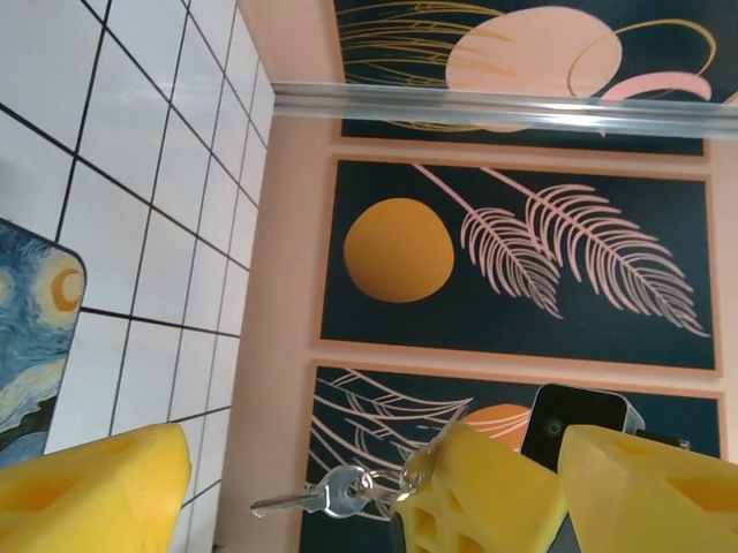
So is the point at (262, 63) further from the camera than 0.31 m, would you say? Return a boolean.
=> true
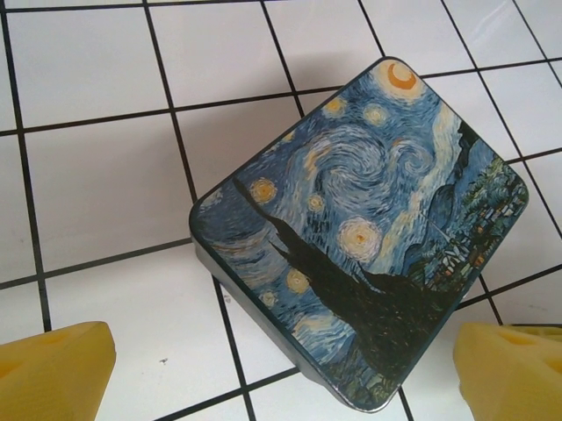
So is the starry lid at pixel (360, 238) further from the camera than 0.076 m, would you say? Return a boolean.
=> true
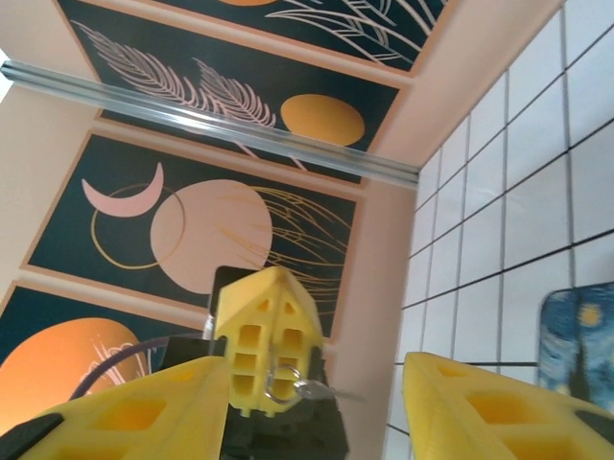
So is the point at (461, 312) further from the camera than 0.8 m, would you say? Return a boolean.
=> false
